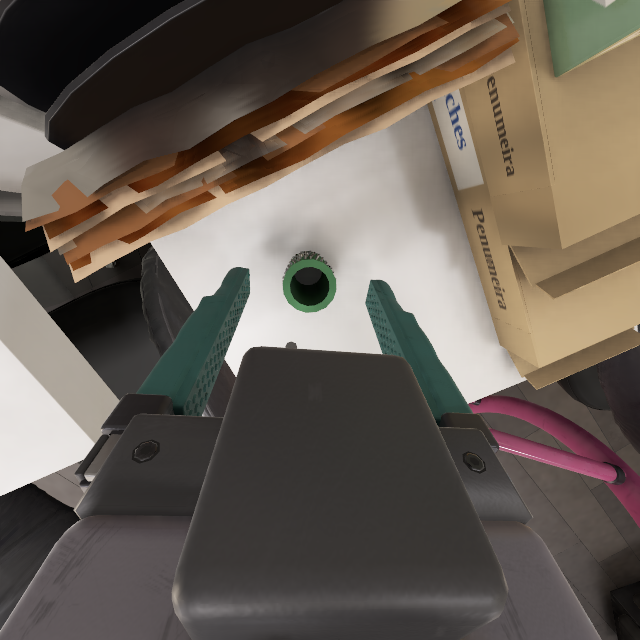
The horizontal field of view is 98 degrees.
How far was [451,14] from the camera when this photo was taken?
0.313 ft

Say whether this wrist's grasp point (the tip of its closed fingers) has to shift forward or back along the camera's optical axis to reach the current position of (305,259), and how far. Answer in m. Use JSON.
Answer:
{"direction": "back", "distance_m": 0.018}

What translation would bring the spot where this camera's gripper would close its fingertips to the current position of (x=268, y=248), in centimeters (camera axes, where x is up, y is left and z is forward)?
(3.2, 3.2, 3.7)

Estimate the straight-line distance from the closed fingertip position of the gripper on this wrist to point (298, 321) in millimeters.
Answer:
61

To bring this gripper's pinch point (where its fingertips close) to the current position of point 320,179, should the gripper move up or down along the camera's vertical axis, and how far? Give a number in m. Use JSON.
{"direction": "up", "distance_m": 0.077}

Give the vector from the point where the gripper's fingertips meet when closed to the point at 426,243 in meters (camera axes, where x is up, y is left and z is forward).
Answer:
(0.038, -0.087, 0.043)

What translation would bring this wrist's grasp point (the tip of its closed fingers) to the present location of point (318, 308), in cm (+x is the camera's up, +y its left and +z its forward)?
(-1.4, -0.5, -1.1)

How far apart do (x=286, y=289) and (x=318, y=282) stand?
0.058 meters

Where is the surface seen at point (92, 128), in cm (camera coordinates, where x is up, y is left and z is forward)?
(9.6, 11.4, 13.8)

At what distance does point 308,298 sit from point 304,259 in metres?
0.030

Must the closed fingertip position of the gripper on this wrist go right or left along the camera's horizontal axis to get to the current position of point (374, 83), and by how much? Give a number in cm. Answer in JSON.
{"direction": "right", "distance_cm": 2.6}

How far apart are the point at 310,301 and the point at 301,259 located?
25mm

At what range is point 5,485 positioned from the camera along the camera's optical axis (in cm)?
25.5

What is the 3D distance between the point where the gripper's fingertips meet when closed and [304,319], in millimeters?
59

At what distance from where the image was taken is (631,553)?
66.61 inches

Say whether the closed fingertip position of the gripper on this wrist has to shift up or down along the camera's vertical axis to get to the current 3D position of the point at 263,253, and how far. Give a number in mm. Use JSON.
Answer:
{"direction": "up", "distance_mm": 29}

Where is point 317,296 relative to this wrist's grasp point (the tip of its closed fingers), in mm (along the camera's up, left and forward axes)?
(-6, -5, 4)

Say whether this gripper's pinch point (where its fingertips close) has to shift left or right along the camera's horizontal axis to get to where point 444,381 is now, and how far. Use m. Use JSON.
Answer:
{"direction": "right", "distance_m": 0.049}

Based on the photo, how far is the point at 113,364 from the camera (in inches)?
22.59

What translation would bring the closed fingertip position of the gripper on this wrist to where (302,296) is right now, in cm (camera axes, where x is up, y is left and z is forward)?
(-0.6, 0.5, 0.6)
